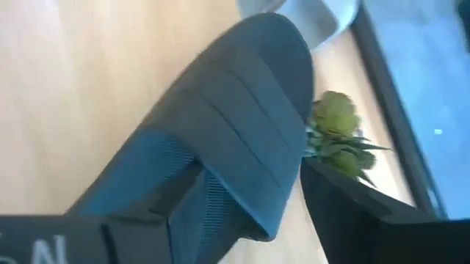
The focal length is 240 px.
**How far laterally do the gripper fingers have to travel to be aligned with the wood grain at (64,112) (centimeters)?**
12.2 centimeters left.

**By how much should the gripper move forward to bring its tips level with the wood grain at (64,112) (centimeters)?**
About 5.3 centimeters.

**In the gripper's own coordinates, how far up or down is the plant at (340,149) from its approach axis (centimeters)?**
6.3 centimeters down.

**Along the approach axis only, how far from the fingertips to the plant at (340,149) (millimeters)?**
About 163 millimeters.

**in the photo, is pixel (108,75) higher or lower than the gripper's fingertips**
Higher.

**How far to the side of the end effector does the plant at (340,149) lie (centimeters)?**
11.2 centimeters right.

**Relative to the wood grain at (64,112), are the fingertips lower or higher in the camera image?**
Lower.

